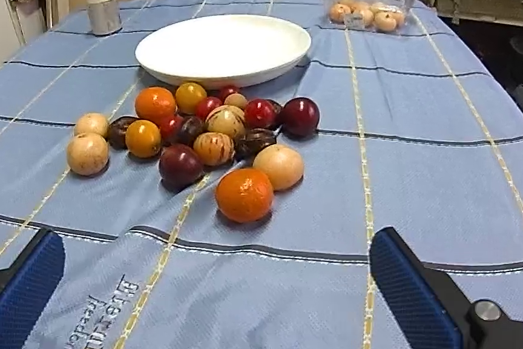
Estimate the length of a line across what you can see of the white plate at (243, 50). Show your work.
True span ≈ 25.5 cm
Edges: (135, 55), (308, 47)
Span in the image = sqrt((308 - 135)^2 + (55 - 47)^2) = 173 px
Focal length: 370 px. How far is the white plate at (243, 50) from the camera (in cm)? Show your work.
Distance from the camera = focal length * true span / span in the image = 370 * 25.5 / 173 = 54.5 cm
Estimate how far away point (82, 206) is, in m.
0.333
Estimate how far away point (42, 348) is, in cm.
20.4
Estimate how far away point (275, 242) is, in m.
0.280
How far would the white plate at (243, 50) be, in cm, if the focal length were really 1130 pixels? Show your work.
Distance from the camera = focal length * true span / span in the image = 1130 * 25.5 / 173 = 166.6 cm
